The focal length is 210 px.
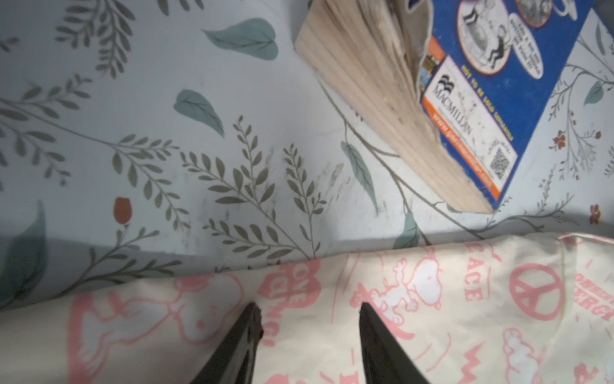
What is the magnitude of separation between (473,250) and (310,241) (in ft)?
0.323

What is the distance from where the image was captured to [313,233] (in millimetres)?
108

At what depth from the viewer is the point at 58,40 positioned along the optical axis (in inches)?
3.17

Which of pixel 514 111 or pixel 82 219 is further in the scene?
pixel 514 111

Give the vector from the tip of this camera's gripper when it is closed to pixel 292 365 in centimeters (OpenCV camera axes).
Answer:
(-0.7, 2.8, 0.9)

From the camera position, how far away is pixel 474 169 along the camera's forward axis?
0.105m

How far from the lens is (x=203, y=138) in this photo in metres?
0.094

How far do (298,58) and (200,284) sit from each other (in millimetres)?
108

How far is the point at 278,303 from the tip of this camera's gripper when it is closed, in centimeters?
1.5

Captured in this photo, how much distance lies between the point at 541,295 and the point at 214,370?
19.4cm

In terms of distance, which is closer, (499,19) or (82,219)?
(82,219)

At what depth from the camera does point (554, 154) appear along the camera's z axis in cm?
16.4

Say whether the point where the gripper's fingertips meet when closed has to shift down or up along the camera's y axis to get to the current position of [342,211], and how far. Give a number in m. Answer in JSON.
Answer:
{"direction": "up", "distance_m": 0.041}

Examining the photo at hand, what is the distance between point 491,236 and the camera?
5.66 inches

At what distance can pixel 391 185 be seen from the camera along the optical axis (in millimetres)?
122

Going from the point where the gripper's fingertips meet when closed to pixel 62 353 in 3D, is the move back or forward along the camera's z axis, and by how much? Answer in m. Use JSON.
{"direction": "back", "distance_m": 0.022}

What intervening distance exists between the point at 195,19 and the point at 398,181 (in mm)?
124

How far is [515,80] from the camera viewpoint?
114mm

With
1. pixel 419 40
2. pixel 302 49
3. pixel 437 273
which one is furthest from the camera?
pixel 437 273

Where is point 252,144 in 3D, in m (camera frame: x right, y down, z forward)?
(-0.025, -0.020, 0.100)

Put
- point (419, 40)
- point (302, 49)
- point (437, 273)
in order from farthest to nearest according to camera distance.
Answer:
point (437, 273)
point (302, 49)
point (419, 40)

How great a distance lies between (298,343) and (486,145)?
0.131 m

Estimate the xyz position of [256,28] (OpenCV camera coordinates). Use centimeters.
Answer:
(-2.4, -7.2, 10.1)

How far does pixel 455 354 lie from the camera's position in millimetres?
126

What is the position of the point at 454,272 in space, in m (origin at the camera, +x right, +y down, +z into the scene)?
(0.086, 0.044, 0.124)

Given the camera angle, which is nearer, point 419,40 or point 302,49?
point 419,40

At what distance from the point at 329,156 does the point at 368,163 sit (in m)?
0.023
